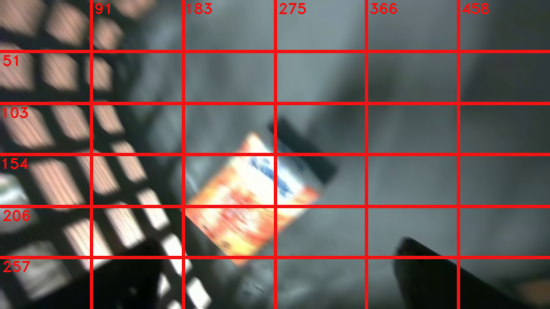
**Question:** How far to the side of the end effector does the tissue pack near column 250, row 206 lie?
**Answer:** 0.6 inches to the left

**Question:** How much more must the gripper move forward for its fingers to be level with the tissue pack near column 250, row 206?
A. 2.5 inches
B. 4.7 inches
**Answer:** A

